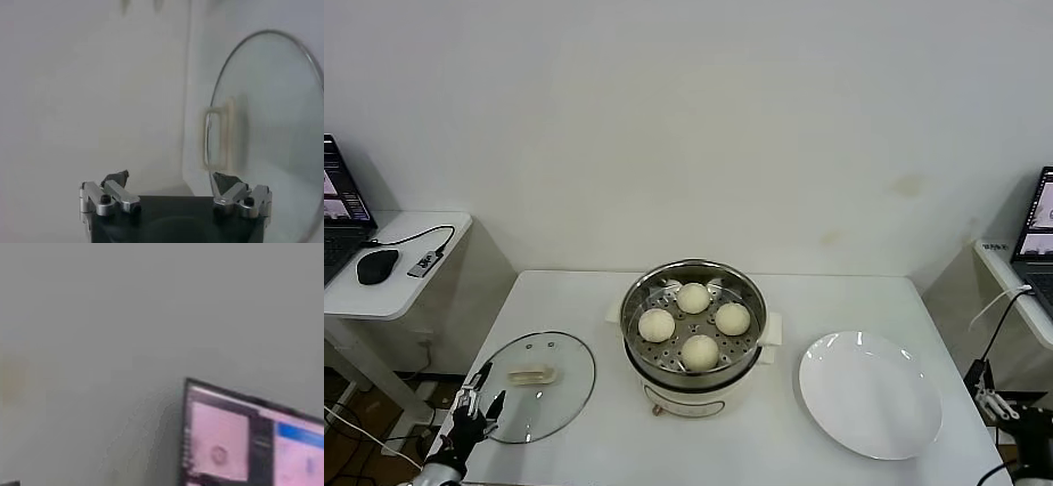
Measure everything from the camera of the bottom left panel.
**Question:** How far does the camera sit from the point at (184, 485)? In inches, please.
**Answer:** 26.8 in

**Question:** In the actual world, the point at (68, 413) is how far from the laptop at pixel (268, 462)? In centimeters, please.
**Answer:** 35.0 cm

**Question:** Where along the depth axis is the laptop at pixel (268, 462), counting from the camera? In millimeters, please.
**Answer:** 786 mm

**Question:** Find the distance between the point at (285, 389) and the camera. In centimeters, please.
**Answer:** 88.1 cm

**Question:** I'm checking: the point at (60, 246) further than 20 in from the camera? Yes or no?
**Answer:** yes

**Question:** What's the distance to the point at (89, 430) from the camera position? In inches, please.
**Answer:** 27.7 in

